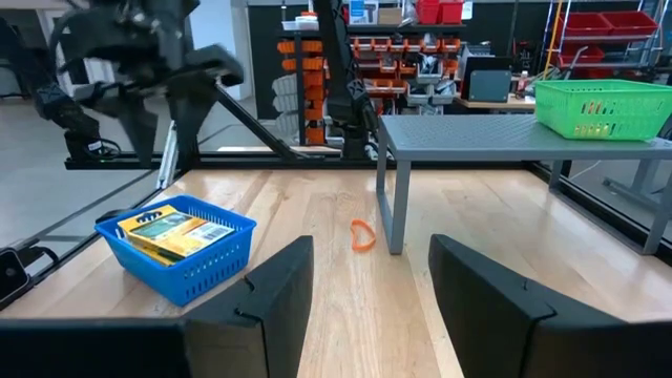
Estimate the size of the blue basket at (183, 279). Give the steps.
Real span ~ 12.5 cm
Edge pixels: (129, 271), (228, 211)
Apparent span = sqrt((228 - 129)**2 + (271 - 211)**2) = 116 px
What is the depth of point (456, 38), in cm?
207.6
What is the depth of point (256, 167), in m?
0.735
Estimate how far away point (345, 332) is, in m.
0.305
